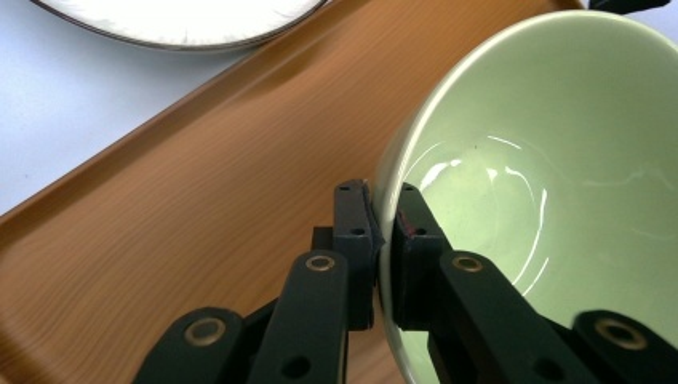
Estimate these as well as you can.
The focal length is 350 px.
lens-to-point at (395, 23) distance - 213 mm.
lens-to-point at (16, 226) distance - 140 mm.
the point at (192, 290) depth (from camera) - 160 mm.
